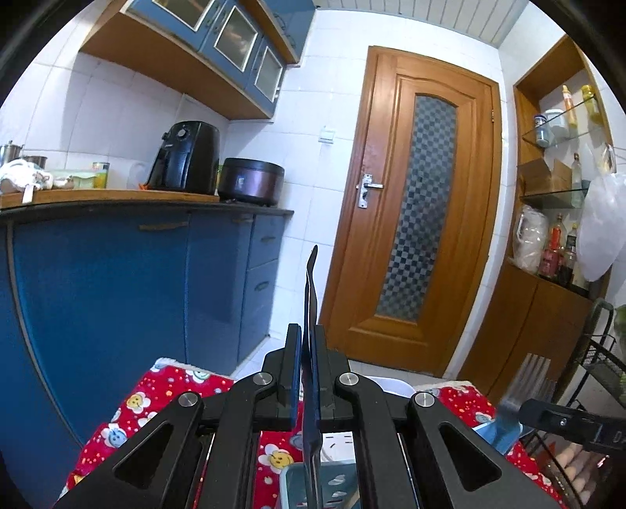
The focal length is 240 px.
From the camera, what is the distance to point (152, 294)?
489mm

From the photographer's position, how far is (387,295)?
4.127 feet

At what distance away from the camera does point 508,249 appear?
3.002 feet

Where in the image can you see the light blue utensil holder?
(333, 486)

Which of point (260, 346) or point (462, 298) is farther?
point (260, 346)

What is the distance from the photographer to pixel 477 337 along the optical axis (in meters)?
1.033

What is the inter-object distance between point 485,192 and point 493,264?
400 millimetres

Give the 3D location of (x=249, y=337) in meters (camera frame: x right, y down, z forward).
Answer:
(-0.302, 0.356, 1.190)

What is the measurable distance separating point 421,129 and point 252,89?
35.31 inches

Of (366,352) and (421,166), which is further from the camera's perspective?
(366,352)

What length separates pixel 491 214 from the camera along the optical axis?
3.377 ft

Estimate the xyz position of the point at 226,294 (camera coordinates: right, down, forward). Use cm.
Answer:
(-30.4, 9.5, 86.4)

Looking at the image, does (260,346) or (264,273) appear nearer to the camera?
(264,273)

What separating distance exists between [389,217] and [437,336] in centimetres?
73.5

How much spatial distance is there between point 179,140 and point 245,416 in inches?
35.15

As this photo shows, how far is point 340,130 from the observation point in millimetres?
1154

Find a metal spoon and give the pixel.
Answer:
[312, 298]

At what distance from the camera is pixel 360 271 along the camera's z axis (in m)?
1.256

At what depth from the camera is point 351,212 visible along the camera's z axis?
1211 mm
